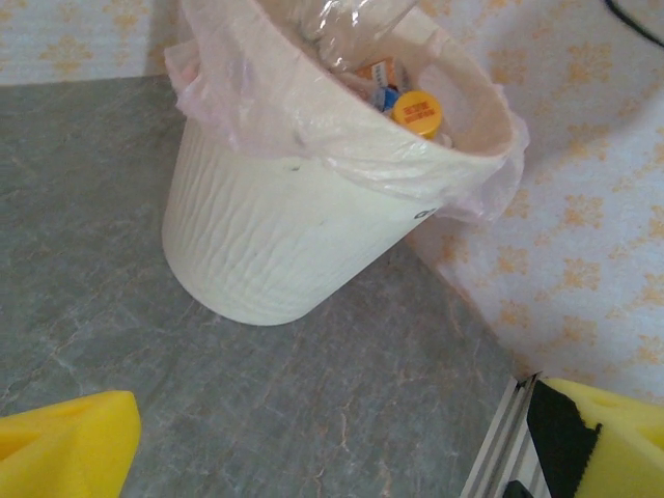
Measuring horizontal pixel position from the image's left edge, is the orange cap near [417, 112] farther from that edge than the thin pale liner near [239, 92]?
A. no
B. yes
B

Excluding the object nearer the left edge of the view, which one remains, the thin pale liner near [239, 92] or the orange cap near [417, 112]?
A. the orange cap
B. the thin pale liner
A

